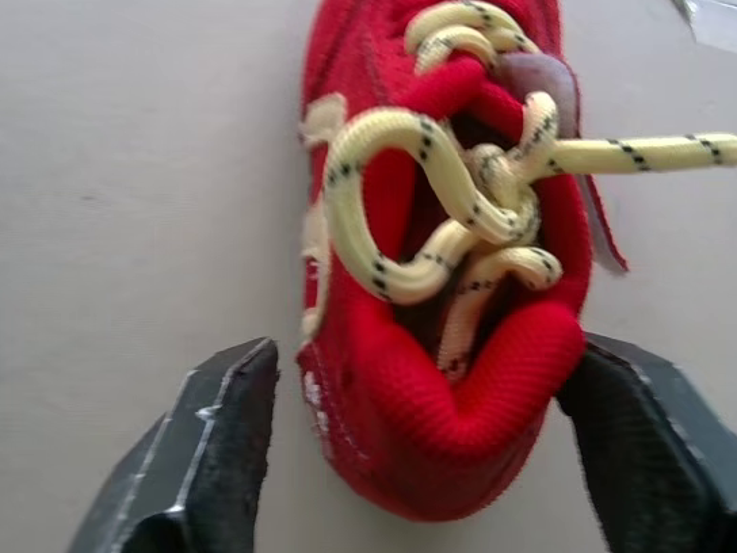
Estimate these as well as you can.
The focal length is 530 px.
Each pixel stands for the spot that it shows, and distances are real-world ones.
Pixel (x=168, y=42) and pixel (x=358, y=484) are 13.5 cm apart.
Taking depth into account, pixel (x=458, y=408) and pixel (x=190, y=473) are 3.8 cm apart.
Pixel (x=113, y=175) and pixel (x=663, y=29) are 20.7 cm apart.
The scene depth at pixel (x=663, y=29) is 20.7 cm.
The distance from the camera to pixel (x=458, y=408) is 7.8 cm.
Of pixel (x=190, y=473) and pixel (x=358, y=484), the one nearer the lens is pixel (x=190, y=473).
